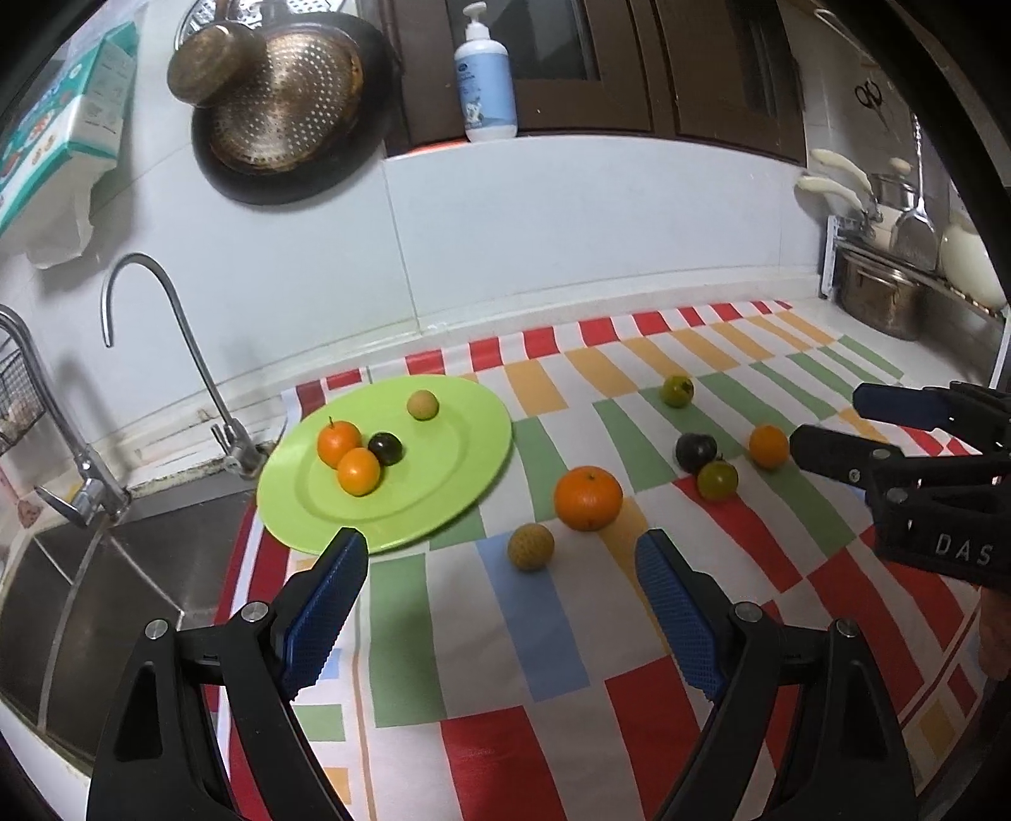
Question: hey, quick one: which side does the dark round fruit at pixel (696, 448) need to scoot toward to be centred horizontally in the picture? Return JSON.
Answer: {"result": "left"}

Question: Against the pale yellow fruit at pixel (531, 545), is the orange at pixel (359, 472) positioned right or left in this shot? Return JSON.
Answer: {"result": "left"}

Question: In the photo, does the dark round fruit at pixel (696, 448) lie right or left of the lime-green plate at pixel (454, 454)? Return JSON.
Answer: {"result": "right"}

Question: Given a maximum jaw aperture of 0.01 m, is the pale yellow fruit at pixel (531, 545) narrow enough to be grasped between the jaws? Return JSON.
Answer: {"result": false}

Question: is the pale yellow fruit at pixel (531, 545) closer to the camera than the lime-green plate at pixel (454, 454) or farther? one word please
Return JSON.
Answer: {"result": "closer"}

